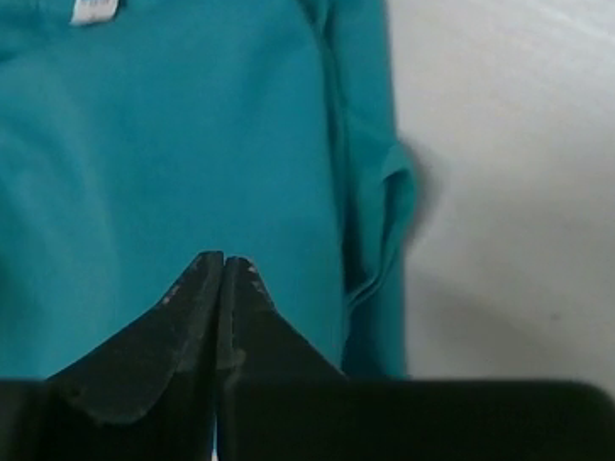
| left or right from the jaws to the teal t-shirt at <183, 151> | Left. |
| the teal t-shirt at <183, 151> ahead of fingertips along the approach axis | 100 millimeters. |
